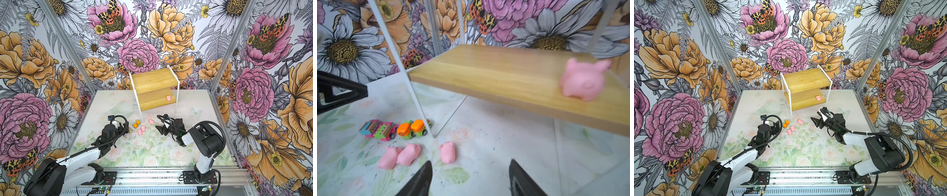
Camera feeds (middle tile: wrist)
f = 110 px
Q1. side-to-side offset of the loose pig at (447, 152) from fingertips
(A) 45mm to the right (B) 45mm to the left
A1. B

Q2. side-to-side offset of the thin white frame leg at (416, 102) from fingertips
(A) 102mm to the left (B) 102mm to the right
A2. A

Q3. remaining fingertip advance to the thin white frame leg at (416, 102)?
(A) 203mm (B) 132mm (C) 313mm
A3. B

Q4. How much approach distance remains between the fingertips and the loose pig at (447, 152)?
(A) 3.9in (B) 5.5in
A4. A

